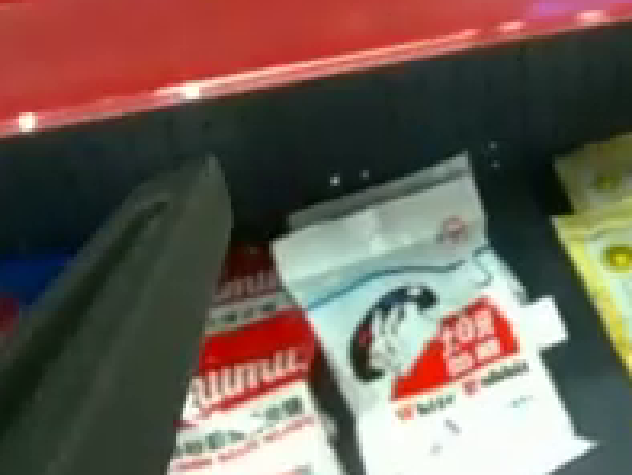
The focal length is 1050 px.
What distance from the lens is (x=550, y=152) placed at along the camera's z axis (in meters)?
0.791

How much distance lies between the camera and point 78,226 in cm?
77.4

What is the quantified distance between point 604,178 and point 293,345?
0.263 meters

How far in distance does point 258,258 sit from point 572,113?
250 millimetres

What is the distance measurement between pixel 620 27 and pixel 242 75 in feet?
1.523

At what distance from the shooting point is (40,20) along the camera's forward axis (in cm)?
31.3

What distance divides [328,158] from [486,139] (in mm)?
115

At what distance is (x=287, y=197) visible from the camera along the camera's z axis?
78.5 cm

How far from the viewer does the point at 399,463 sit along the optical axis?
62.6 cm

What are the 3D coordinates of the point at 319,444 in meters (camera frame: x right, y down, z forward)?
(0.003, 0.121, 0.631)

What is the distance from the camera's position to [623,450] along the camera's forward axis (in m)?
0.624

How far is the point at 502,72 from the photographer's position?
73.2 cm

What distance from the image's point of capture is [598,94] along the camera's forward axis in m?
0.756

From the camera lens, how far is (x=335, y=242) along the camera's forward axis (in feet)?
2.288

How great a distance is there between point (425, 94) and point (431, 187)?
68mm

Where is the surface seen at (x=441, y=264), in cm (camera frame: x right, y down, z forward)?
(8.1, 1.8, 68.6)

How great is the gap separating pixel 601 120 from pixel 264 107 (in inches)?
9.80

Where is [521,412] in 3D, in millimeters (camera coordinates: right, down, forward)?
(123, 107, 630)
